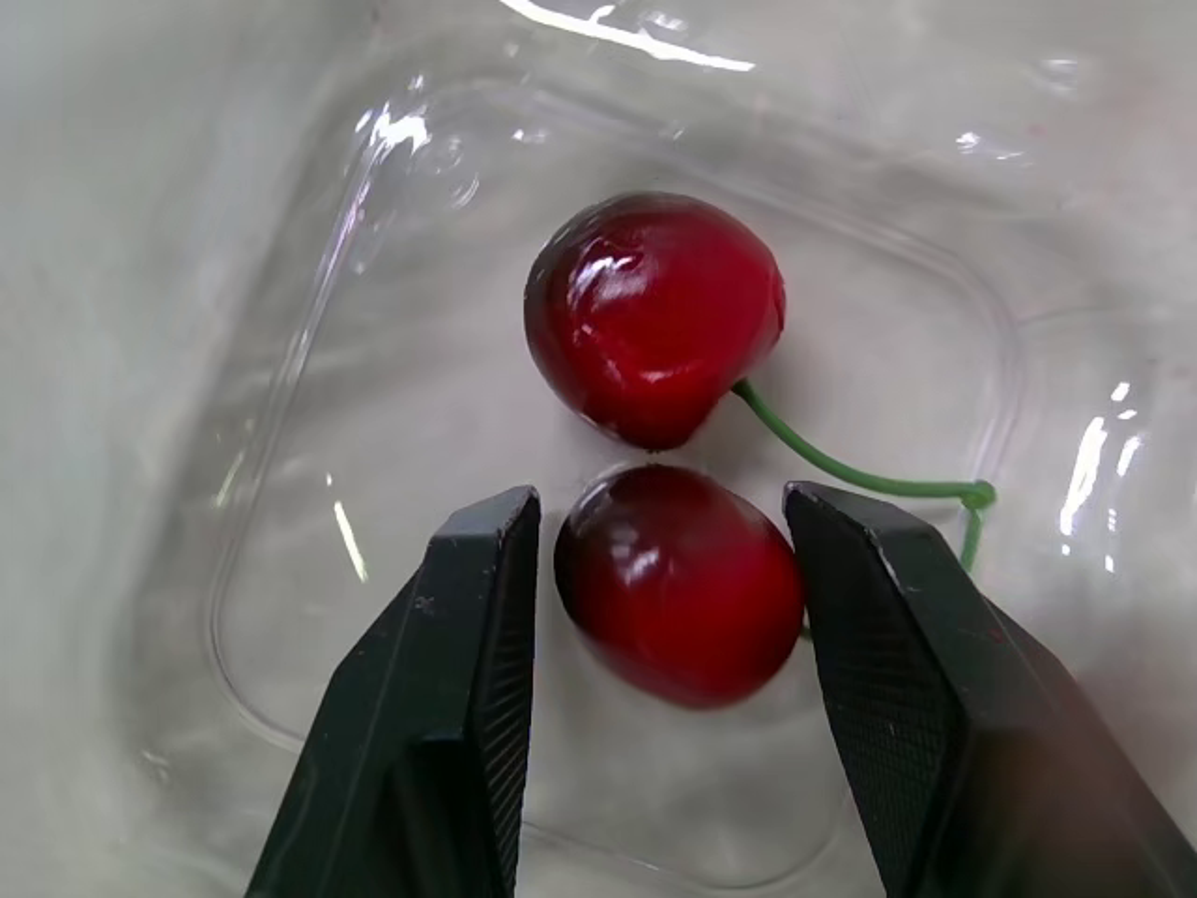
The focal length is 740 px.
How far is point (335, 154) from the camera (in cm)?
10.6
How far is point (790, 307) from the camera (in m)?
0.107
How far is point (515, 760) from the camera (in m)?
0.075
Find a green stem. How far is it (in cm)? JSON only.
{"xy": [975, 494], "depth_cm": 10.6}
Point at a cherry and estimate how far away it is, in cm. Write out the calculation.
Pixel: (679, 580)
Edge pixels: (574, 506), (782, 662)
Span in pixels = sqrt((782 - 574)**2 + (662 - 506)**2) = 260 px
True span ~ 3.1 cm
Distance = focal length * true span / span in pixels = 740 * 3.1 / 260 = 8.8 cm
